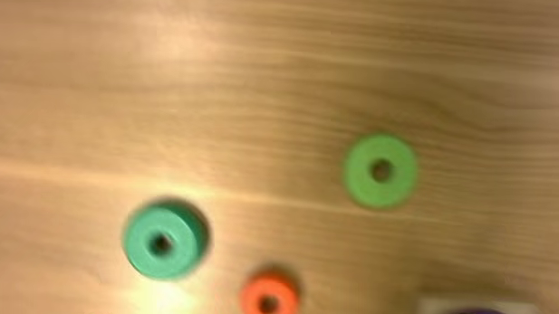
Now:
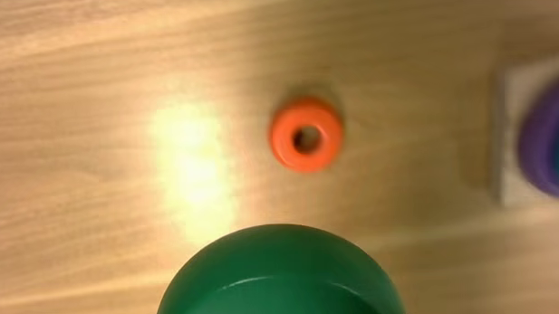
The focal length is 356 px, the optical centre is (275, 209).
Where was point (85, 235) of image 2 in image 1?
out of view
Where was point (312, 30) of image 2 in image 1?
[294, 228]
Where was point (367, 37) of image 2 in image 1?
[331, 244]
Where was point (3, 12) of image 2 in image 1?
[86, 154]
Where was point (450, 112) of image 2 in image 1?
[382, 312]
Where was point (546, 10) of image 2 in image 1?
[454, 262]
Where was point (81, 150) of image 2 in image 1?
[92, 257]
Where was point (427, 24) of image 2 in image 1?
[374, 248]
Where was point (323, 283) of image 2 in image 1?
moved
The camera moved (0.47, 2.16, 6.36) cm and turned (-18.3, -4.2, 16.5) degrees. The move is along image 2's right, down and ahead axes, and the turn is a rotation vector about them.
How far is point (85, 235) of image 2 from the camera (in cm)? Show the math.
In image 1: out of view, so can't triangulate
Depth by eye ≈ 24.4 cm
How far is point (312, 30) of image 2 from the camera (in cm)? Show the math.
In image 1: (294, 228)
Lens distortion: small
Without the rotation = (294, 228) rotated by (18.3, 4.2, -16.5) degrees = (309, 103)
Disparity in y = 103 − 30 = 73 px
Pixels from centre = 103 − 209 = -106 px
Depth = (focal length × move down − pixels from centre × move ahead) / disparity = (356 × 2.16 − (-106) × 6.36) / 73 = (768.96 − (-674.16)) / 73 = 1443.12 / 73 = 19.8 cm
